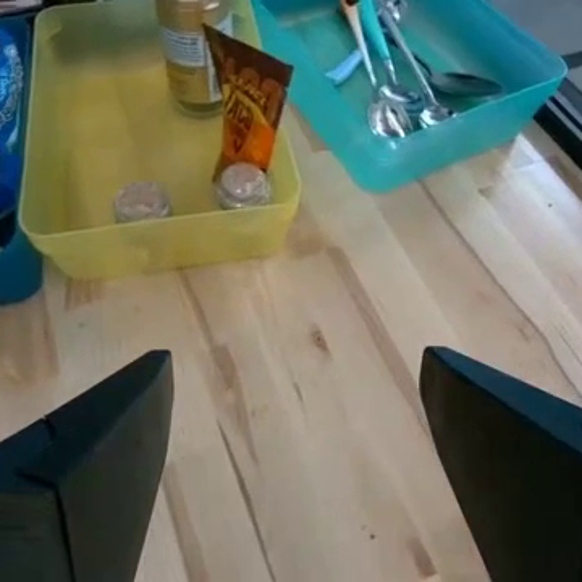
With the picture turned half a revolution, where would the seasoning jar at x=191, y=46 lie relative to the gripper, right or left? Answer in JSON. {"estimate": "right"}
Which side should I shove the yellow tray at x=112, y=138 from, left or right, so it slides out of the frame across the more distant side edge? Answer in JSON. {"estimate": "left"}
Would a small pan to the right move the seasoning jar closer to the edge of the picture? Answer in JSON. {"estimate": "yes"}
